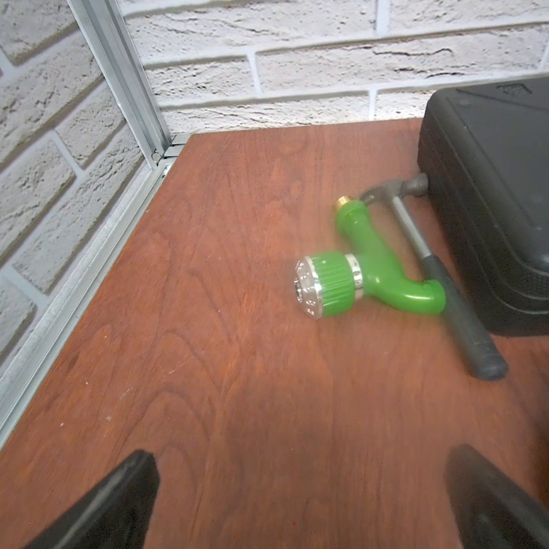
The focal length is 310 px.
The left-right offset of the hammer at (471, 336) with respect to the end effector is 9.5 centimetres to the right.
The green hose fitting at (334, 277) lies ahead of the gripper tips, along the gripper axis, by 10.7 centimetres.
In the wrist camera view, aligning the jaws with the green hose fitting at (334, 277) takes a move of 1.8 centimetres to the right and 0.6 centimetres up.
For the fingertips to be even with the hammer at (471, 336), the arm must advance 8.2 centimetres.
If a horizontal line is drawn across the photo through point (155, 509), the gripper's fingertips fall above it.
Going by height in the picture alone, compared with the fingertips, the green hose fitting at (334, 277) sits higher.
